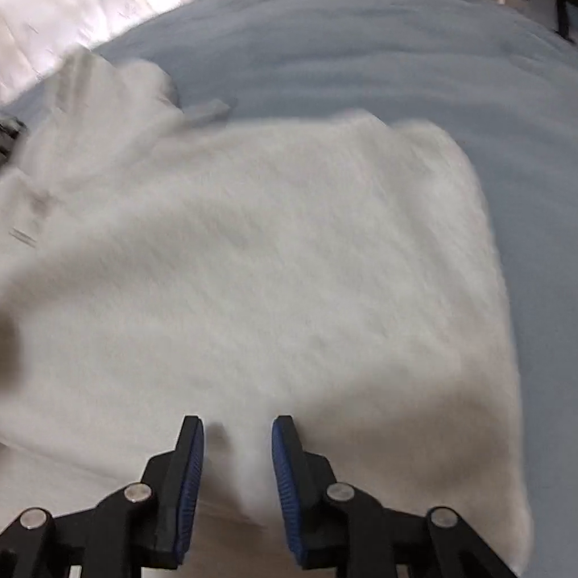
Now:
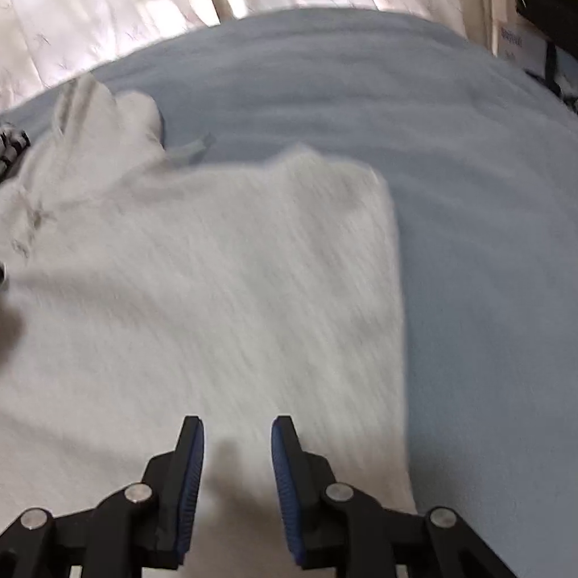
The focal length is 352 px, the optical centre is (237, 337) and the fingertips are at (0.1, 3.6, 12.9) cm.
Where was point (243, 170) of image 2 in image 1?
[280, 124]
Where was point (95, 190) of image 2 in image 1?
[106, 164]
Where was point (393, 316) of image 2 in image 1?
[496, 293]
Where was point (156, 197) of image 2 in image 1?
[181, 162]
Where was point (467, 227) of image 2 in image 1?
[540, 187]
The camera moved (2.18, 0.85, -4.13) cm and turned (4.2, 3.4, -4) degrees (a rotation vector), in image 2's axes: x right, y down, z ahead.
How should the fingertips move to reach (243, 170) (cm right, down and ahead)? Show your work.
Match in image 1: (280, 124)
Lens distortion: too large to triangulate
Depth ≈ 24.4 cm
Right of the camera ≈ 0.5 cm
Down from the camera ≈ -12.6 cm
Offset = (right, down, depth) - fingertips = (0.5, -12.6, 24.4) - (0.1, 3.6, 12.9) = (0.4, -16.2, 11.5) cm
Would the fingertips close on that exact spot? no
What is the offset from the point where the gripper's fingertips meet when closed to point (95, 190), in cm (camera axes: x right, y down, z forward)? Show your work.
Match in image 1: (106, 164)
Lens distortion: too large to triangulate
Depth ≈ 27.9 cm
Right of the camera ≈ -12.7 cm
Down from the camera ≈ -13.3 cm
Offset = (right, down, depth) - fingertips = (-12.7, -13.3, 27.9) - (0.1, 3.6, 12.9) = (-12.8, -16.9, 15.0) cm
Would the fingertips close on that exact spot? no
